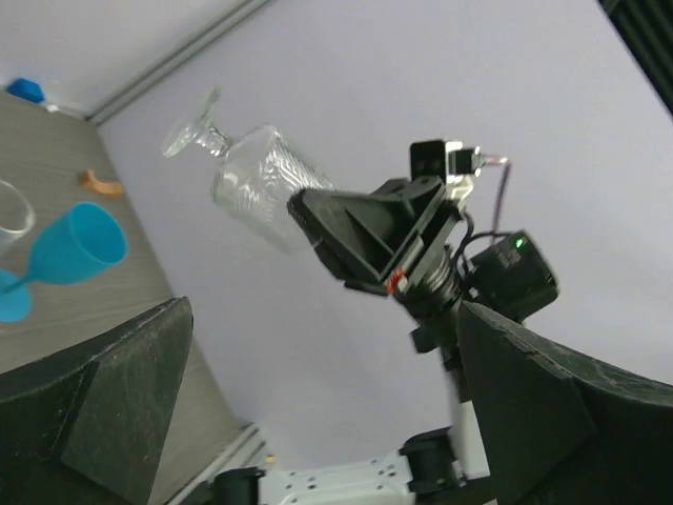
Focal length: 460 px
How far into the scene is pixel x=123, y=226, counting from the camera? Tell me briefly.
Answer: 34.7 inches or so.
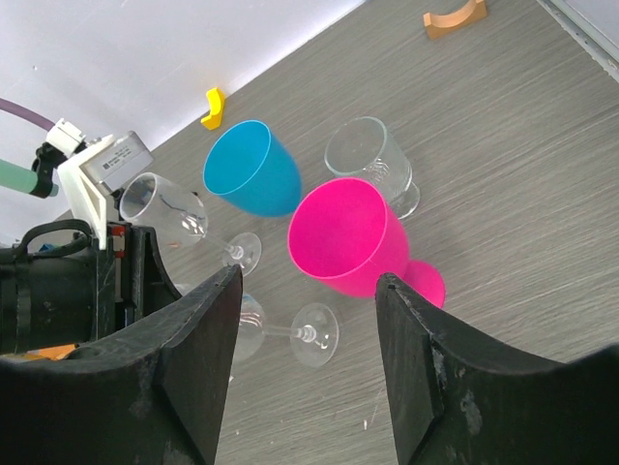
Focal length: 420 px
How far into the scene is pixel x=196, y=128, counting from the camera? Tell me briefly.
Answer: 31.2 inches or so.
